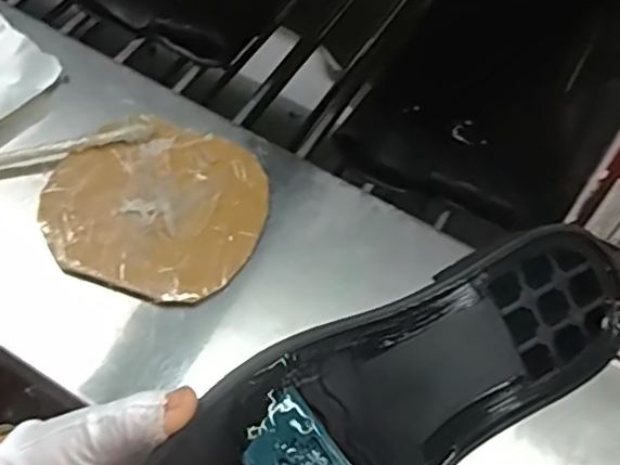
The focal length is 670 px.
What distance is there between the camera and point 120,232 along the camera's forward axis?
458 millimetres

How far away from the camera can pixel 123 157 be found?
1.612 feet

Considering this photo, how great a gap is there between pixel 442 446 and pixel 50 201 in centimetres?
32.4

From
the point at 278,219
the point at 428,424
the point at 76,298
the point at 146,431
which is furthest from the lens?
the point at 76,298

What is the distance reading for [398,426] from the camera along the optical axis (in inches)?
10.73

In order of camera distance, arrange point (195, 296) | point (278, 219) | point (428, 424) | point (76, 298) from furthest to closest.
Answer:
point (76, 298) > point (278, 219) > point (195, 296) > point (428, 424)

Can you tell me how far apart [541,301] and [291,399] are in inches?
4.80

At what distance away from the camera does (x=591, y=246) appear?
1.018ft

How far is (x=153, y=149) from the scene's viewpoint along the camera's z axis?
0.50m

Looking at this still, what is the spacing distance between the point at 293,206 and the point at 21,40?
0.24 meters

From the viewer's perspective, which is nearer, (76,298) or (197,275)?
(197,275)

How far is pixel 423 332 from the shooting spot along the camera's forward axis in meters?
0.28

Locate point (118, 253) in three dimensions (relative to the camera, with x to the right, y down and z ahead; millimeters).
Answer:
(-131, 14, 451)

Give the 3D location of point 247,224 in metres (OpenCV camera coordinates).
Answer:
(-0.045, -0.005, 0.476)

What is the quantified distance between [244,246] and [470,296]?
215 mm

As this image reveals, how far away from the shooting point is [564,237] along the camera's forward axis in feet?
1.00

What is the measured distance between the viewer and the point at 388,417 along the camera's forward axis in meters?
0.27

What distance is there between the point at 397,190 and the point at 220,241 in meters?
0.16

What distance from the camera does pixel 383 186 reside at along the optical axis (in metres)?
0.55

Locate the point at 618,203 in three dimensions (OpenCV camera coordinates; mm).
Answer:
(168, -16, 377)

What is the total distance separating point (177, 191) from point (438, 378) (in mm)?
263

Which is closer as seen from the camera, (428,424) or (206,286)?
(428,424)

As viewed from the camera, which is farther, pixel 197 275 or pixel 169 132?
pixel 169 132
